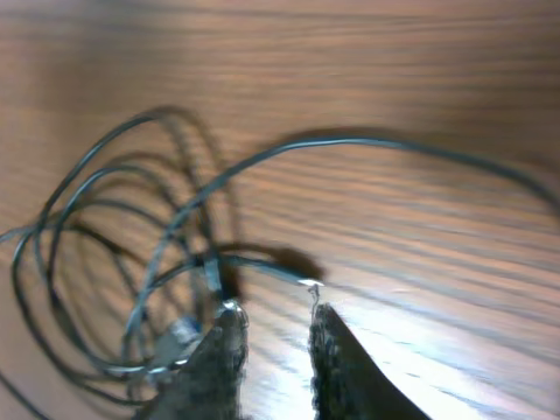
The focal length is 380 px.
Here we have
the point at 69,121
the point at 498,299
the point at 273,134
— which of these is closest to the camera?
the point at 498,299

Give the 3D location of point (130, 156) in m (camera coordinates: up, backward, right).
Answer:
(0.036, -0.251, -0.101)

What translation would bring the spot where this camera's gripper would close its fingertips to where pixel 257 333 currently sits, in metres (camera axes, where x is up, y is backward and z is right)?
(-0.033, -0.113, -0.009)

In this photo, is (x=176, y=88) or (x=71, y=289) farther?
(x=71, y=289)

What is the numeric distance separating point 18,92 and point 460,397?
0.38m

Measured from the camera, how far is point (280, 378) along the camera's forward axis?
0.662ft

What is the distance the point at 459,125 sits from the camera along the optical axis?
16.2 cm

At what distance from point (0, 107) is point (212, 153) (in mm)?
240

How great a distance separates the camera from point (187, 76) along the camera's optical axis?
22.8 cm

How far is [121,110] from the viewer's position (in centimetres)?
25.4

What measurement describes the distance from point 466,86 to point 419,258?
76mm

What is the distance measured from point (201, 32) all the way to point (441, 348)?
8.30 inches

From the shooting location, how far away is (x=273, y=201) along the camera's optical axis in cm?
20.2

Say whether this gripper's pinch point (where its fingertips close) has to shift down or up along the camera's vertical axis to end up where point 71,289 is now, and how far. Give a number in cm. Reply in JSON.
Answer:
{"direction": "down", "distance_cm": 2.6}

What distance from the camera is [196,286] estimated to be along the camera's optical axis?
0.743 ft

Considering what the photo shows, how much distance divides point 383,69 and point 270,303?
13.0cm

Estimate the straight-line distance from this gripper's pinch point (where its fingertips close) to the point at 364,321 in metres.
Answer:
0.10

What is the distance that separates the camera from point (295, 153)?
0.643 ft

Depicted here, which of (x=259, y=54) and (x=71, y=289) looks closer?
(x=259, y=54)

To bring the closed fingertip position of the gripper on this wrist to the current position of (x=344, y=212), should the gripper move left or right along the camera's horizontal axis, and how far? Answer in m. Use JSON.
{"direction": "right", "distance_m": 0.035}

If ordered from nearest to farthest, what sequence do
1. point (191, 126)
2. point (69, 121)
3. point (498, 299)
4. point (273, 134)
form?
point (498, 299) < point (273, 134) < point (191, 126) < point (69, 121)

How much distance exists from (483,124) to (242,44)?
13.0cm

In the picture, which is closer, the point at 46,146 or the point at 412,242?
the point at 412,242

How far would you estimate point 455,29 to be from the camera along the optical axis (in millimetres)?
162

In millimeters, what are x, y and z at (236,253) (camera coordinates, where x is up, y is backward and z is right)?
(-25, -213, -25)

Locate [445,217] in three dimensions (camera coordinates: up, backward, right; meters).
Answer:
(-0.003, -0.165, 0.071)

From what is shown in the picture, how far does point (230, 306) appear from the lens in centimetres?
21.5
